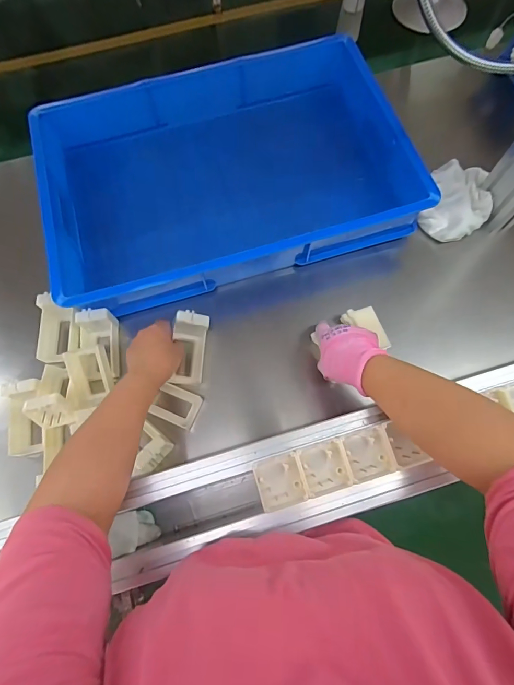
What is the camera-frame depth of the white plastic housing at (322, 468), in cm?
40.4
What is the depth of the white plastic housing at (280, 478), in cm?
40.2
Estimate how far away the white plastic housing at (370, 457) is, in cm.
40.8
